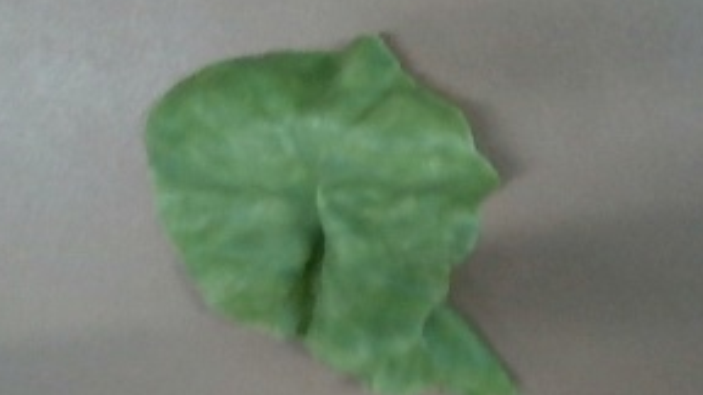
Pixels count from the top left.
* **viewer distance to the leaf:** 29.5 cm
* **the leaf width (real):** 9.8 cm
